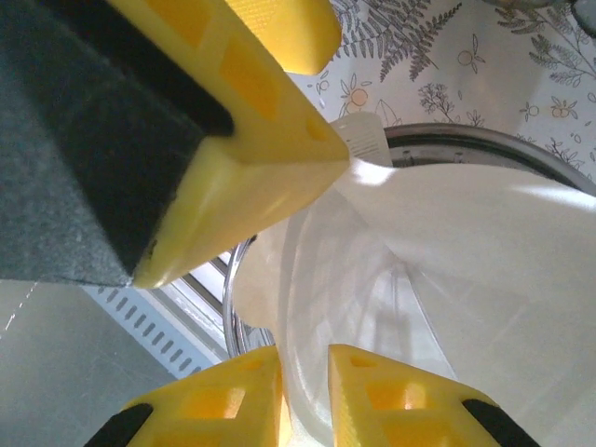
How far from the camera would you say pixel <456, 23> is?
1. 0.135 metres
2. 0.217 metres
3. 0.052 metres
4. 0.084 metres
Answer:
2
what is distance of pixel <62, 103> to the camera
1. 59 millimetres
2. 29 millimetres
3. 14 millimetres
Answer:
2
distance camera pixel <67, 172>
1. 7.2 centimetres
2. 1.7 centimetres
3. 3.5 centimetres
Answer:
3
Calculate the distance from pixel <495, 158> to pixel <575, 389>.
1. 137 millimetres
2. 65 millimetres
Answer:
2
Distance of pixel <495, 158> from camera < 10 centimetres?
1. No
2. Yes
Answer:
2
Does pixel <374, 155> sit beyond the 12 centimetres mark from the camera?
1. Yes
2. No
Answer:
2
